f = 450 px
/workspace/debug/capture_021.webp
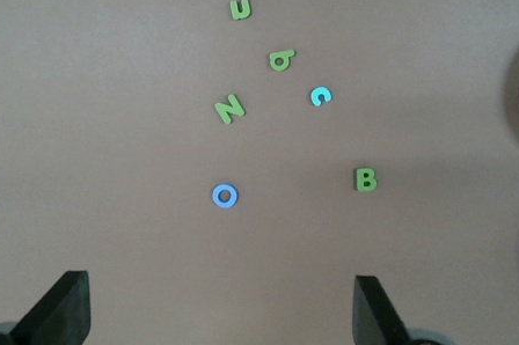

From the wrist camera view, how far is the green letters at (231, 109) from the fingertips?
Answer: 433 mm
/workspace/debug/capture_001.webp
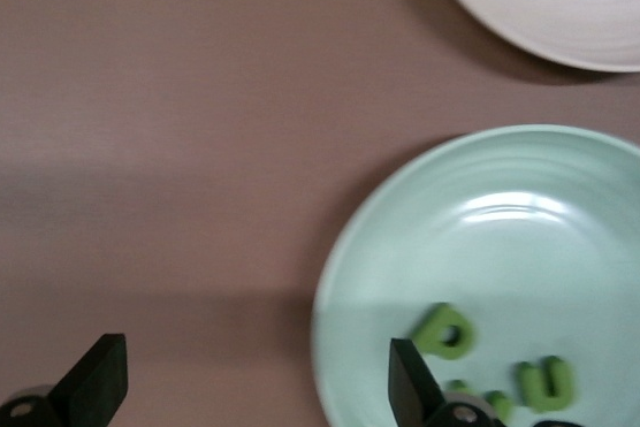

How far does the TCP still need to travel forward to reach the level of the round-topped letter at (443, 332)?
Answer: 55 mm
